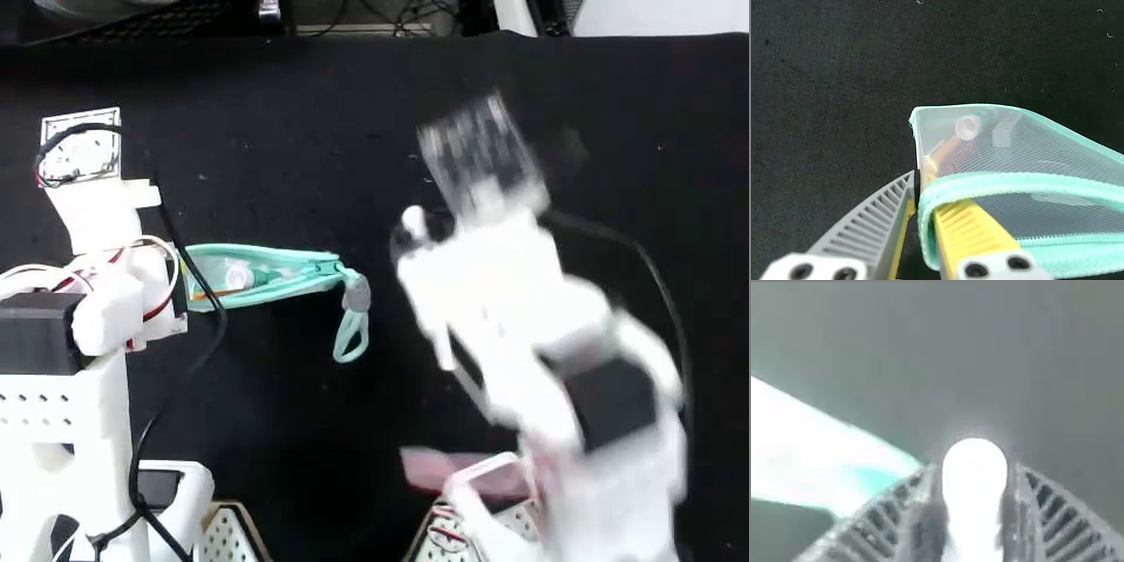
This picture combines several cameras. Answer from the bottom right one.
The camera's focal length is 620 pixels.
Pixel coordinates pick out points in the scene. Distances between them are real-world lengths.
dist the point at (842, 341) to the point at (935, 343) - 5.8 centimetres
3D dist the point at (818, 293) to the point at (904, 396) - 9.2 centimetres
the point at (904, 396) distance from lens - 38.1 centimetres
